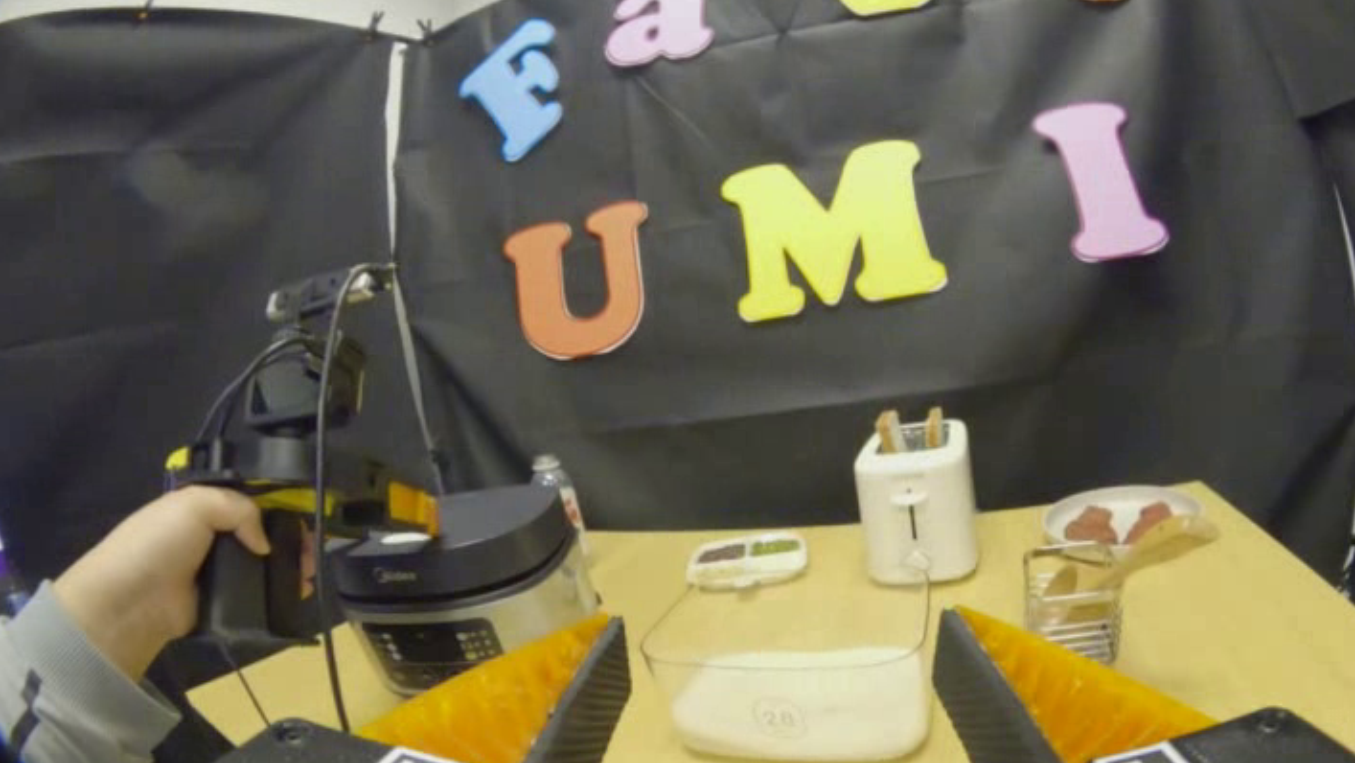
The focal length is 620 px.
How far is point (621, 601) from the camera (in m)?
0.72
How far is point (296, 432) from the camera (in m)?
0.33
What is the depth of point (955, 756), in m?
0.34
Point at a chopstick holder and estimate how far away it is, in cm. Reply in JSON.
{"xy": [1074, 602], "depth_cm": 39.7}
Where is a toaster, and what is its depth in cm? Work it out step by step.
Position in the image: (917, 503)
Edges: (860, 508), (974, 497)
Size in the image = √((974 − 860)² + (508 − 497)²) = 115 px
Real size ≈ 12.7 cm
Distance from the camera = focal length × real size ÷ size in the image = 620 × 12.7 ÷ 115 = 68.5 cm
